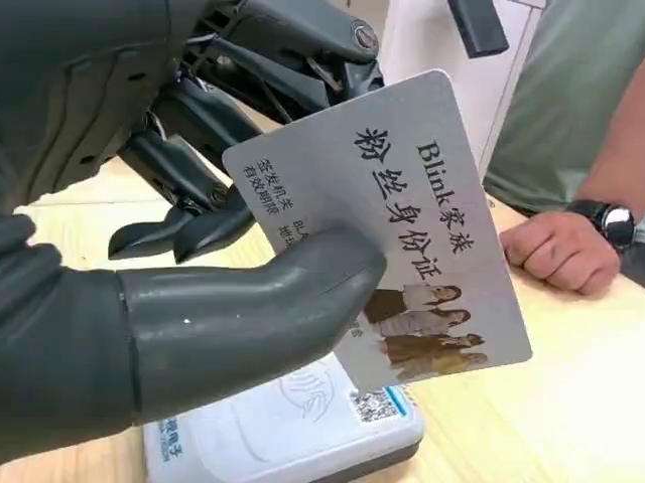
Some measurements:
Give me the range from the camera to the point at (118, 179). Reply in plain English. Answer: Along the camera's viewing axis, the point at (118, 179) is 43.1cm out.
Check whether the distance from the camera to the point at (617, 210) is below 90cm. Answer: yep
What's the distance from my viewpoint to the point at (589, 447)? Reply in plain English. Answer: The depth of the point at (589, 447) is 24.2cm.
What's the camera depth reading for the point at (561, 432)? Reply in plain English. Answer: The point at (561, 432) lies at roughly 24.9cm from the camera.
